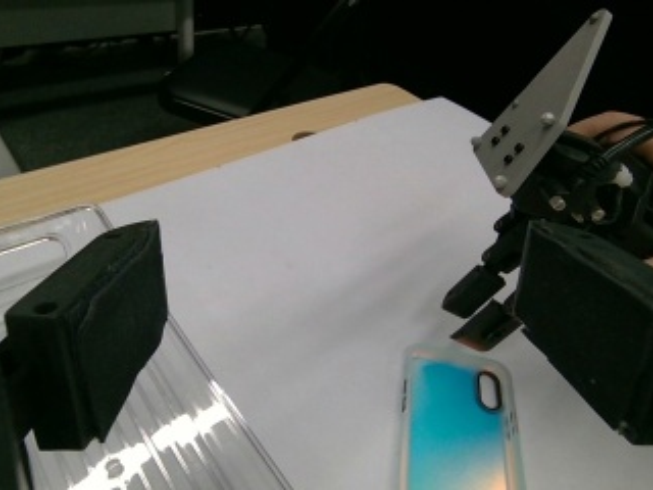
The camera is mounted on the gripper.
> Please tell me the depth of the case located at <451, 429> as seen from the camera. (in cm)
It's roughly 29cm from the lens.
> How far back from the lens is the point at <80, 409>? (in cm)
Approximately 7cm.
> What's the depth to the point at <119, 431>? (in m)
Around 0.24m.
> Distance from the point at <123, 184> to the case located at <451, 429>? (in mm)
My estimate is 357mm.
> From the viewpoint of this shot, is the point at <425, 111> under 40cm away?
No
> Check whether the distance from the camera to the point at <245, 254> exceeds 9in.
Yes
